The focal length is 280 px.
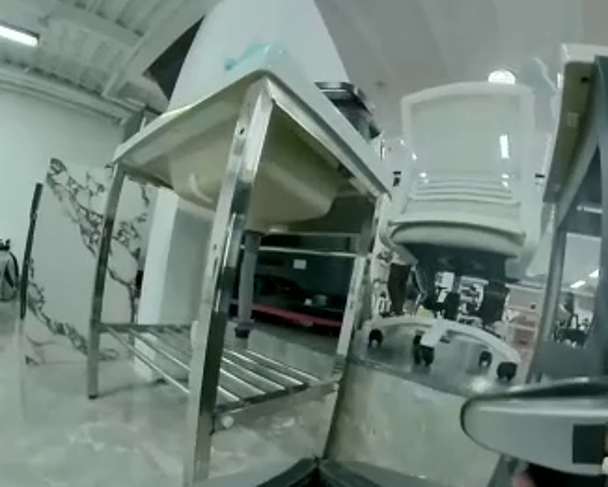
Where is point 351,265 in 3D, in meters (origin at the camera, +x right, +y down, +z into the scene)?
(0.174, 0.079, 1.038)

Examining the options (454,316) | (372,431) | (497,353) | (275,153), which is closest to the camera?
(275,153)

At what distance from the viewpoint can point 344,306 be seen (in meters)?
1.030

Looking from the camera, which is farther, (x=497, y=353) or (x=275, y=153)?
(x=497, y=353)

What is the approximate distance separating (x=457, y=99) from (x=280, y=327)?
3.274 ft

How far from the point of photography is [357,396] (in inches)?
25.05

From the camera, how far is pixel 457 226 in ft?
2.587

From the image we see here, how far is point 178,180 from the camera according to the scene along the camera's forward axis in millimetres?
684

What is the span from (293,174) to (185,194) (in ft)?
0.965

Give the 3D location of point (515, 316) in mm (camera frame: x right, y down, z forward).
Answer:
(4205, 1219, 4677)

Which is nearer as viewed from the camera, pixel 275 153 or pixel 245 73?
pixel 245 73

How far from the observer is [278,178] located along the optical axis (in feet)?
1.814

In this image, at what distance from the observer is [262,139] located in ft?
1.350

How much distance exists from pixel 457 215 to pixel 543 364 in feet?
1.769

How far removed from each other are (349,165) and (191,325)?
834 millimetres

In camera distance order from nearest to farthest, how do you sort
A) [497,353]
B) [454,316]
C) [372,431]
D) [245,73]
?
[245,73] → [372,431] → [497,353] → [454,316]

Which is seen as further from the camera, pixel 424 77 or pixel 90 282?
pixel 424 77

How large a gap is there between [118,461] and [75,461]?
0.329ft

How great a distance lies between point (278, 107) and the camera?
0.438 meters

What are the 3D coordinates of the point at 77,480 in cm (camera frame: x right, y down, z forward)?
(-47.8, 43.9, 35.0)

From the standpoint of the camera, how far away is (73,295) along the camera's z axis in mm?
984

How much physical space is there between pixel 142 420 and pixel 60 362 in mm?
589

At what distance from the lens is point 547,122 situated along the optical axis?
16.259 feet
